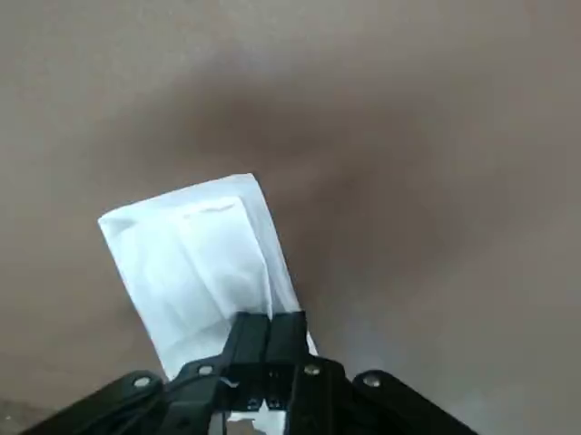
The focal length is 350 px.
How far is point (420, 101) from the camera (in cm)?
13.3
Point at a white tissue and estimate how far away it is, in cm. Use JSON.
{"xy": [196, 253], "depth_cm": 15.6}
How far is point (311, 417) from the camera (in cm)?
7.9
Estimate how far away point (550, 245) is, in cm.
16.1
